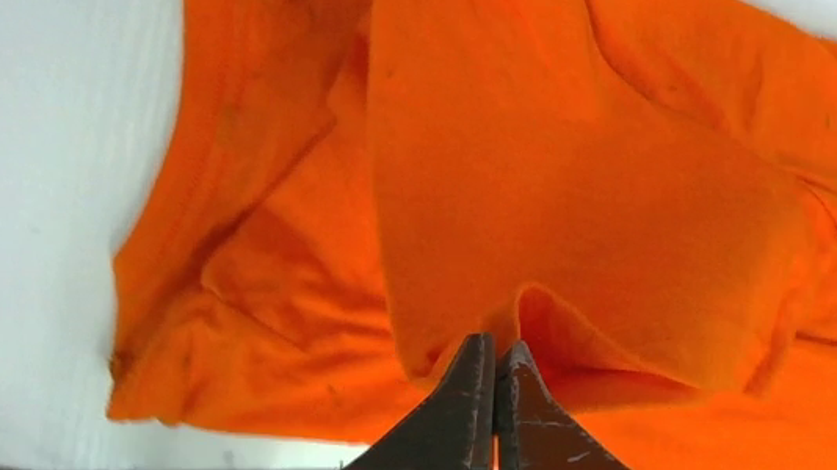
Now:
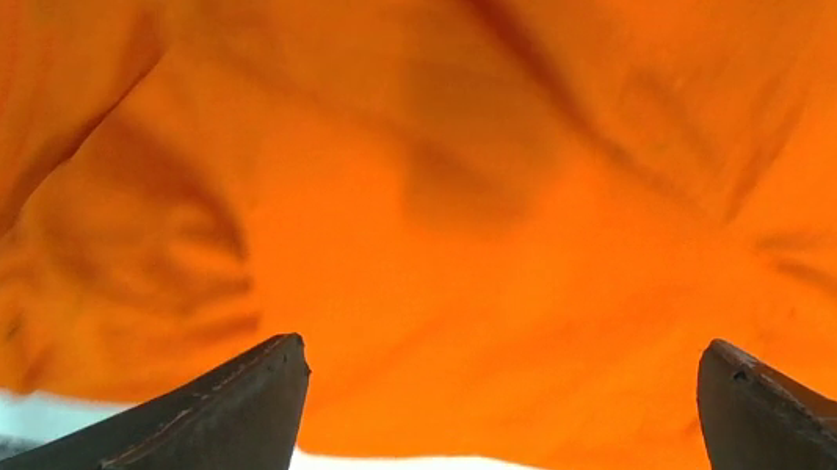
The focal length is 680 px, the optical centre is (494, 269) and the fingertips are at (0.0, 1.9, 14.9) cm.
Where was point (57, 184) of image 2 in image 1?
[226, 250]
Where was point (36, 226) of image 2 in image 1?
[212, 279]
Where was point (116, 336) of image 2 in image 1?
[257, 364]
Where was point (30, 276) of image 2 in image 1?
[207, 314]
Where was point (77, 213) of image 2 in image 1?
[238, 271]
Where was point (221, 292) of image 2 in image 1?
[326, 332]
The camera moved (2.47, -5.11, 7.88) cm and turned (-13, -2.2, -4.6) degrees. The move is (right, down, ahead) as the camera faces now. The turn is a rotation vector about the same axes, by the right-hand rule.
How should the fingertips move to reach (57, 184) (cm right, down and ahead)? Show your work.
Same point in image 1: (226, 250)
Lens distortion: small
Corrected for the turn = (226, 250) rotated by (13, 2.2, 4.6) degrees = (255, 72)
Shift in x = 255 - 57 = 198 px
Pixels from centre = 255 - 494 = -239 px
Depth = (focal length * move right - pixels from centre * move ahead) / shift = (680 * 2.47 - (-239) * 7.88) / 198 = (1679.6 - (-1883.32)) / 198 = 3562.92 / 198 = 18.0 cm
Right of the camera = (x - centre x) * depth / focal length = (57 - 494) * 18.0 / 680 = -11.6 cm
Down from the camera = (y - centre y) * depth / focal length = (184 - 269) * 18.0 / 680 = -2.2 cm
From the fingertips = (right, down, depth) - fingertips = (-11.6, -2.2, 18.0) - (0.0, 1.9, 14.9) = (-11.6, -4.1, 3.1) cm
Is that point where the fingertips would close? no
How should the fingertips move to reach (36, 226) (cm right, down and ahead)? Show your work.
Same point in image 1: (212, 279)
Lens distortion: small
Corrected for the turn = (212, 279) rotated by (13, 2.2, 4.6) degrees = (242, 102)
Shift in x = 242 - 36 = 206 px
Pixels from centre = 242 - 494 = -252 px
Depth = (focal length * move right - pixels from centre * move ahead) / shift = (680 * 2.47 - (-252) * 7.88) / 206 = (1679.6 - (-1985.76)) / 206 = 3665.36 / 206 = 17.8 cm
Right of the camera = (x - centre x) * depth / focal length = (36 - 494) * 17.8 / 680 = -12.0 cm
Down from the camera = (y - centre y) * depth / focal length = (226 - 269) * 17.8 / 680 = -1.1 cm
From the fingertips = (right, down, depth) - fingertips = (-12.0, -1.1, 17.8) - (0.0, 1.9, 14.9) = (-12.0, -3.0, 2.9) cm
Is that point where the fingertips would close? no
